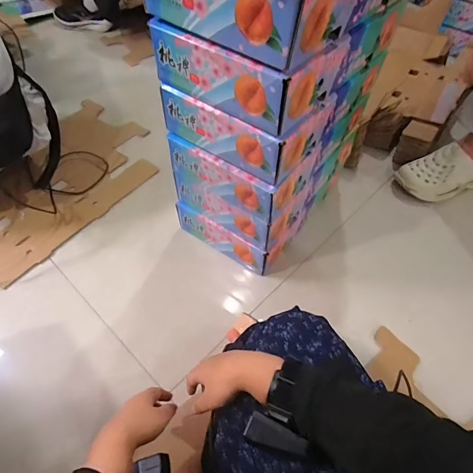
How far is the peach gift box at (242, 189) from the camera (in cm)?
76.6
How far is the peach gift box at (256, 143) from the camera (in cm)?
68.9
